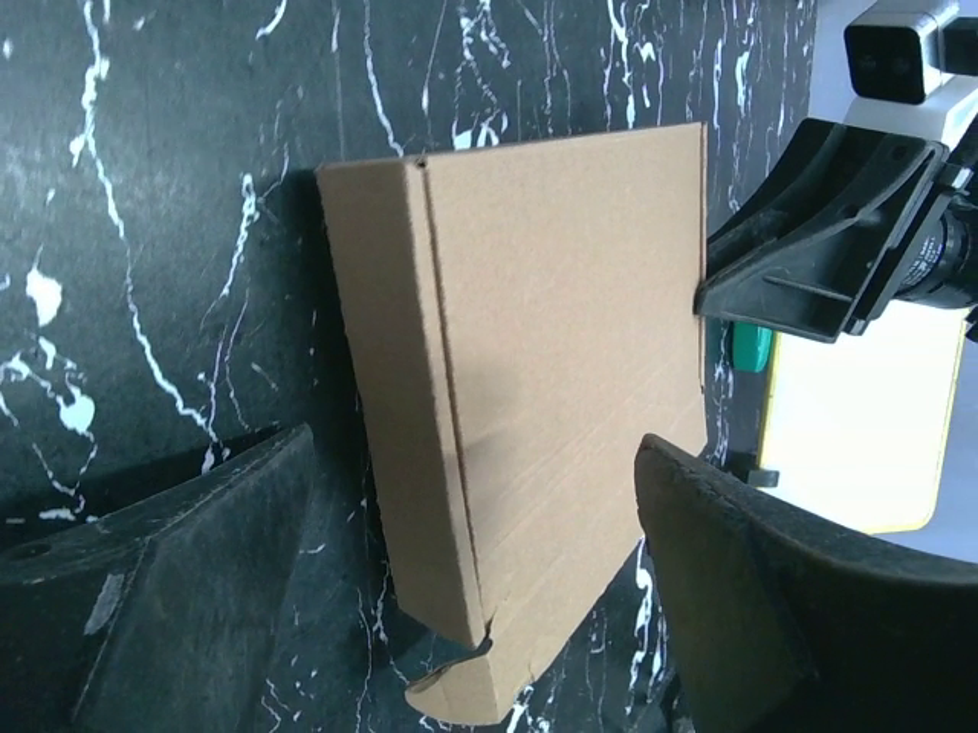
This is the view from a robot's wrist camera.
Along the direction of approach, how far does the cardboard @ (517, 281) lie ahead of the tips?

3.9 cm from the fingertips.

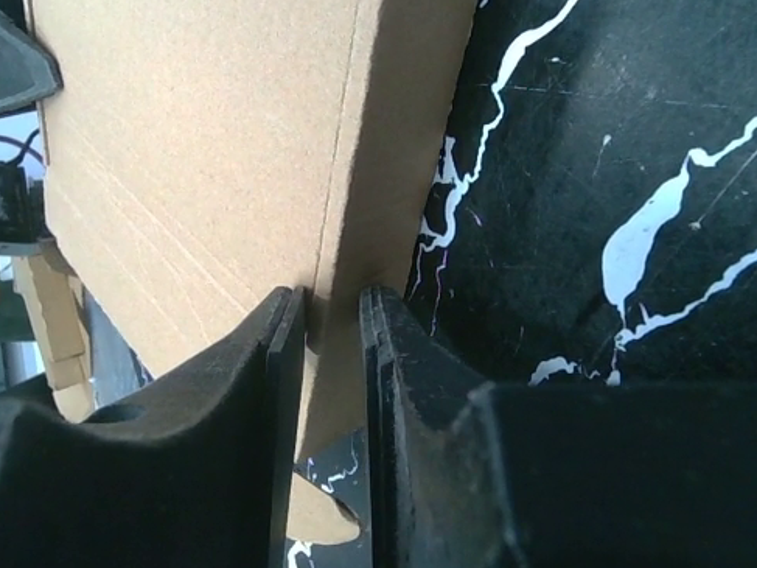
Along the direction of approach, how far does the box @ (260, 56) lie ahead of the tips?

3.7 cm from the fingertips.

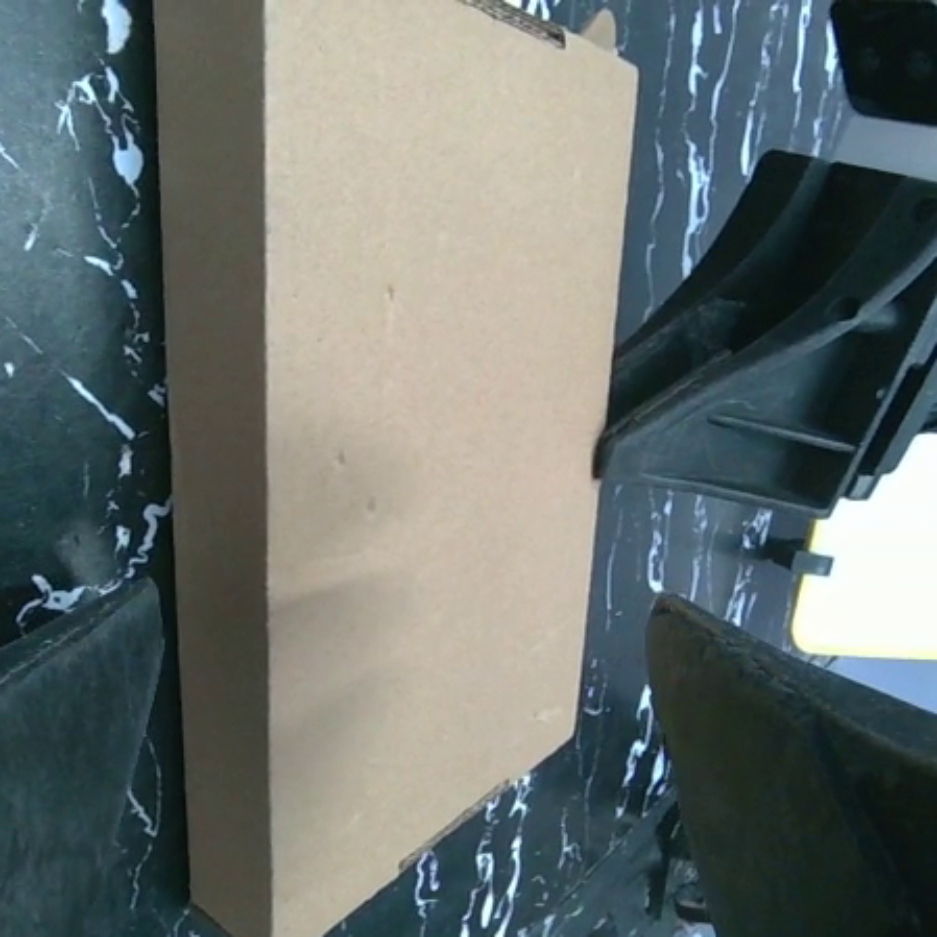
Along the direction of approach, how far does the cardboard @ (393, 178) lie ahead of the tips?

6.2 cm from the fingertips.

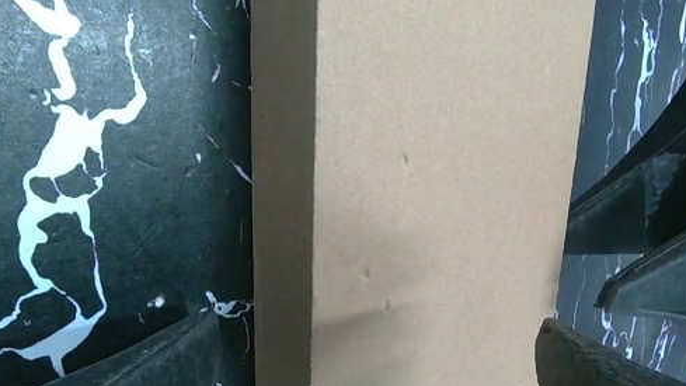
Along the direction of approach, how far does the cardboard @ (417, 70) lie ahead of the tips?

5.3 cm from the fingertips.

